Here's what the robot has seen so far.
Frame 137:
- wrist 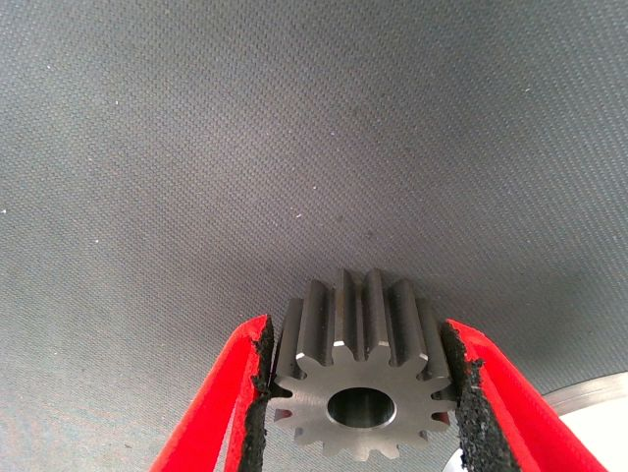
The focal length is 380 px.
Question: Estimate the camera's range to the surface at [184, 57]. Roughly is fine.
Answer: 0.07 meters

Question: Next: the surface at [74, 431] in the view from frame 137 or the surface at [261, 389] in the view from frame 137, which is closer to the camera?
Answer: the surface at [261, 389] in the view from frame 137

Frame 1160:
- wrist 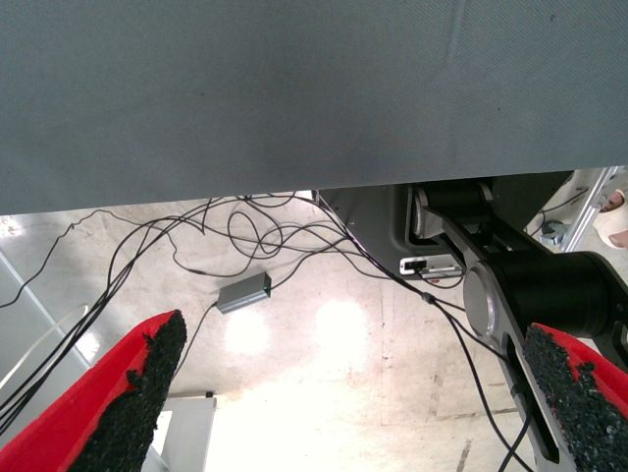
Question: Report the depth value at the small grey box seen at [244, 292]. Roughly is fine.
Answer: 1.41 meters

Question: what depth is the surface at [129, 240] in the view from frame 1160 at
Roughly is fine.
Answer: 1.32 meters

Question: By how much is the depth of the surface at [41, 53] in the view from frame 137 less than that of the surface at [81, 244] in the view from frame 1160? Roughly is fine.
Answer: 1.26 meters

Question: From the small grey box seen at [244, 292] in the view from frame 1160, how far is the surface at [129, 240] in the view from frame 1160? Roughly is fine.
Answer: 0.44 meters

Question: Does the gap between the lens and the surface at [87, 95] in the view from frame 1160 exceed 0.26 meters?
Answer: no

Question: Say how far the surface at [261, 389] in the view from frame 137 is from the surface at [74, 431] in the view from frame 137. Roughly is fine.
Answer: 0.11 meters

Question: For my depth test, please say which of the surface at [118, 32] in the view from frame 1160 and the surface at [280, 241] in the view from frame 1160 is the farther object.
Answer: the surface at [280, 241] in the view from frame 1160

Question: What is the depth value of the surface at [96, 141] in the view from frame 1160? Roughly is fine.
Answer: 0.20 meters

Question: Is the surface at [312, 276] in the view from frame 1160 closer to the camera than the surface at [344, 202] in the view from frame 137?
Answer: no

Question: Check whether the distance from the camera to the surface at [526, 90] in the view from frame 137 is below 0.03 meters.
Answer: no

